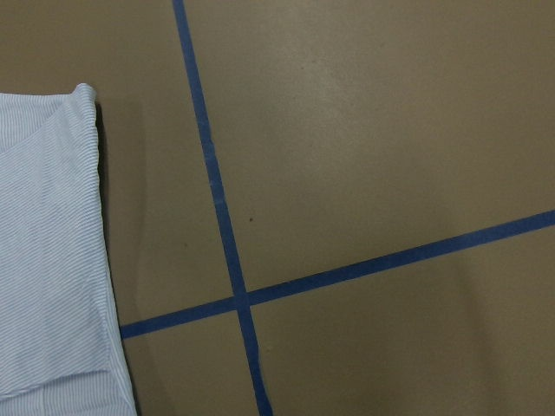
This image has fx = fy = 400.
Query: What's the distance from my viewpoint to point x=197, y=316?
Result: 29.8 centimeters
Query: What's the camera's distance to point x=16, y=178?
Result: 34.2 centimeters
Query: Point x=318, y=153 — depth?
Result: 31.1 centimeters
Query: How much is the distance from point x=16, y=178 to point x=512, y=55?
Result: 41.4 centimeters
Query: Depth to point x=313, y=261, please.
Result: 29.5 centimeters
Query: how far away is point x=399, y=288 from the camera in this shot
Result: 28.2 centimeters
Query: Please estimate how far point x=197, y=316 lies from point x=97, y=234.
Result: 9.9 centimeters
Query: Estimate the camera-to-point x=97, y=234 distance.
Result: 30.7 centimeters
